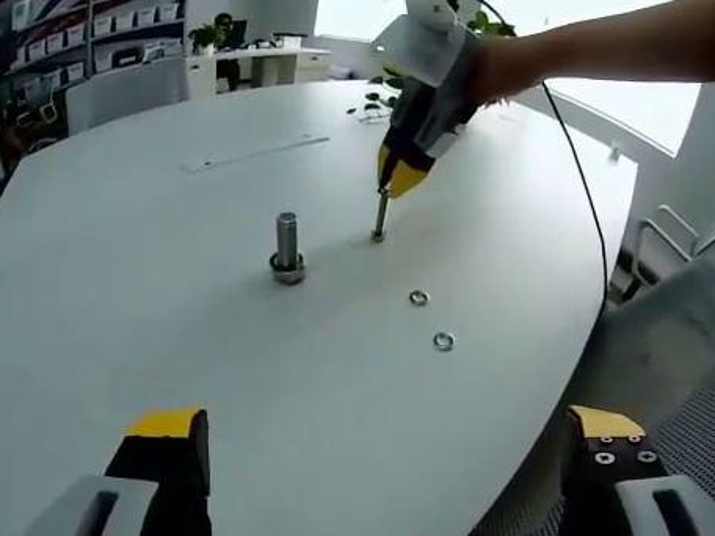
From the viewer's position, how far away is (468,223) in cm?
43.9

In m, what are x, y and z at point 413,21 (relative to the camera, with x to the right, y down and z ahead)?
(0.039, -0.187, 0.198)

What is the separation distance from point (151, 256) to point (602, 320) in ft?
1.727

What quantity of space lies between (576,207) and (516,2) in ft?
7.981

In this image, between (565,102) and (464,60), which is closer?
(464,60)

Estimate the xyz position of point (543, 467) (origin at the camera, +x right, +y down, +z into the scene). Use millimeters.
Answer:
(136, 150, 186)

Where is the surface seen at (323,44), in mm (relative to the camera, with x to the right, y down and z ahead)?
(-444, -2679, 3321)

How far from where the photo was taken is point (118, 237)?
1.100 ft

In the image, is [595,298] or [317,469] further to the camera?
[595,298]

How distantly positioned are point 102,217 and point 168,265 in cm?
18.5

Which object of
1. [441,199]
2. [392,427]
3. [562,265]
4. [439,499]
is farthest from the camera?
[441,199]

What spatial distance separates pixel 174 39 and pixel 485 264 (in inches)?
194.12

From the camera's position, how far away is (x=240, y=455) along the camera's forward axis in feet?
0.601

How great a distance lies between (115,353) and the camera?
0.221 m

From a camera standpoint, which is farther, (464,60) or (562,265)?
(562,265)

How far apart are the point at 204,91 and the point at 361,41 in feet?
6.008

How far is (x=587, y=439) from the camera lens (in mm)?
70

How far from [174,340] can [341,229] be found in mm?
226

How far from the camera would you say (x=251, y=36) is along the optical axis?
3905 millimetres

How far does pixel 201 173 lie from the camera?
0.477m

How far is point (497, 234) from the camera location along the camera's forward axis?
429 mm

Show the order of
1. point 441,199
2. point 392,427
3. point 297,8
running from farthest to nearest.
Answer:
1. point 297,8
2. point 441,199
3. point 392,427

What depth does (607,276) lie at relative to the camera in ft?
1.271
